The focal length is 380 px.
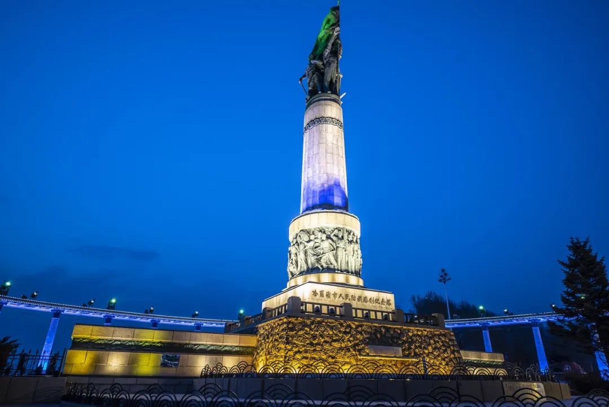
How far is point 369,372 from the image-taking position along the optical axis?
13.6 m

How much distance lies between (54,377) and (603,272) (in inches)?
1057

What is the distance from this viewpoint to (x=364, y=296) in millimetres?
16734

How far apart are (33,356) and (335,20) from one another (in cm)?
2293

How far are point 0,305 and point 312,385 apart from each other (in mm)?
31920

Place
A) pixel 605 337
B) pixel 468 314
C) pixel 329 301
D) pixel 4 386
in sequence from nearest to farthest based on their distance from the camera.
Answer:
pixel 4 386, pixel 329 301, pixel 605 337, pixel 468 314

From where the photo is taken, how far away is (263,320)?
1558cm

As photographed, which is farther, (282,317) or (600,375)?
(600,375)

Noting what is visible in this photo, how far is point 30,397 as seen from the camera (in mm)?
9445

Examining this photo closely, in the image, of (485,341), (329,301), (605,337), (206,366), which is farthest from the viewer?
(485,341)

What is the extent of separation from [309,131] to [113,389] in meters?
16.1

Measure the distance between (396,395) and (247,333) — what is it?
327 inches

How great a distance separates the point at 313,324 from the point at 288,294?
10.1 ft

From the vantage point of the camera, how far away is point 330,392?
9.18 meters

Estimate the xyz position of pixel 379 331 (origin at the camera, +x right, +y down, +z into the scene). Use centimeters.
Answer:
(296, 503, 1495)

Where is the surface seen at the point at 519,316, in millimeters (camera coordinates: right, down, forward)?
(19144, 10087, 33844)

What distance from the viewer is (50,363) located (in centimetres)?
1171

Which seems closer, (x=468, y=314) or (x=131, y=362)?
(x=131, y=362)

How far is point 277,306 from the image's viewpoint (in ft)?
56.7

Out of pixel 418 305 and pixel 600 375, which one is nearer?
pixel 600 375

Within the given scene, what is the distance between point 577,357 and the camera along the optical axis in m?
44.0

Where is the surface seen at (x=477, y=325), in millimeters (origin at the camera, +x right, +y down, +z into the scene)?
(16941, 11900, 37156)

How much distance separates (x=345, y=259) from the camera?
17531mm
